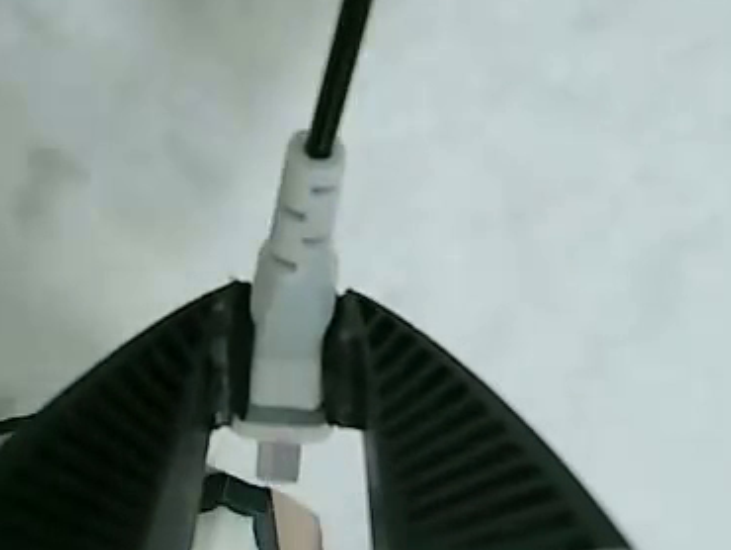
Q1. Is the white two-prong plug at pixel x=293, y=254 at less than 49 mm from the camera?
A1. no

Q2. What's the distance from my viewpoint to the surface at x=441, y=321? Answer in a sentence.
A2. It's about 182 mm away.

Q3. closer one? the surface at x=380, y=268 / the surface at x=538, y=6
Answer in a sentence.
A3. The nearer one is the surface at x=538, y=6.

